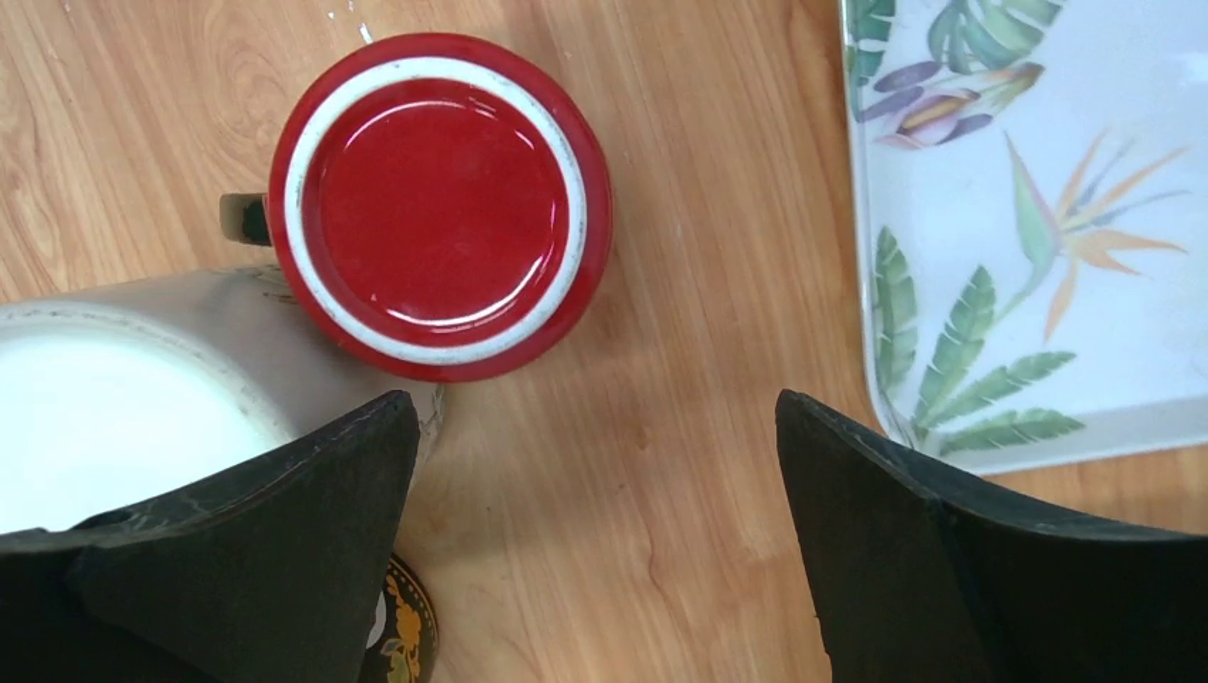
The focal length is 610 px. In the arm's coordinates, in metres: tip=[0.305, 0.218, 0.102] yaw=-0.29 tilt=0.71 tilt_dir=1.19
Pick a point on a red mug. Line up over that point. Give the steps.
Red mug: pixel (429, 216)
Where the gripper would land: (567, 346)
Gap right in the picture ≈ -0.033 m
Gap up in the picture ≈ 0.047 m
Picture right, in the arm's axes = (cos(yaw), sin(yaw)) = (cos(-0.29), sin(-0.29)) = (0.958, -0.286)
Picture up, in the arm's axes = (-sin(yaw), cos(yaw)) = (0.286, 0.958)
Move = gap right × picture right + gap up × picture up = -0.033 × (0.958, -0.286) + 0.047 × (0.286, 0.958) = (-0.018, 0.054) m
New position = tip + move = (0.305, 0.218) + (-0.018, 0.054) = (0.287, 0.272) m
Length of the move = √((-0.018)² + 0.054²) = 0.057 m
Already lined up (within 0.02 m)? 0.057 ≥ 0.02, so no
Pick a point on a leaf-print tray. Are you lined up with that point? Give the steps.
Leaf-print tray: pixel (1029, 100)
Where the gripper would land: (567, 346)
Gap right in the picture ≈ 0.164 m
Gap up in the picture ≈ 0.088 m
Picture right, in the arm's axes = (cos(yaw), sin(yaw)) = (cos(-0.29), sin(-0.29)) = (0.958, -0.286)
Picture up, in the arm's axes = (-sin(yaw), cos(yaw)) = (0.286, 0.958)
Move = gap right × picture right + gap up × picture up = 0.164 × (0.958, -0.286) + 0.088 × (0.286, 0.958) = (0.182, 0.037) m
New position = tip + move = (0.305, 0.218) + (0.182, 0.037) = (0.487, 0.255) m
Length of the move = √(0.182² + 0.037²) = 0.186 m
Lined up (within 0.02 m)? 0.186 ≥ 0.02, so no
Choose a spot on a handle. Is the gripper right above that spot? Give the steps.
Handle: pixel (241, 207)
Where the gripper would land: (567, 346)
Gap right in the picture ≈ -0.110 m
Gap up in the picture ≈ 0.053 m
Picture right, in the arm's axes = (cos(yaw), sin(yaw)) = (cos(-0.29), sin(-0.29)) = (0.958, -0.286)
Picture up, in the arm's axes = (-sin(yaw), cos(yaw)) = (0.286, 0.958)
Move = gap right × picture right + gap up × picture up = -0.110 × (0.958, -0.286) + 0.053 × (0.286, 0.958) = (-0.090, 0.082) m
New position = tip + move = (0.305, 0.218) + (-0.090, 0.082) = (0.215, 0.300) m
Length of the move = √((-0.090)² + 0.082²) = 0.122 m
Lined up (within 0.02 m)? 0.122 ≥ 0.02, so no
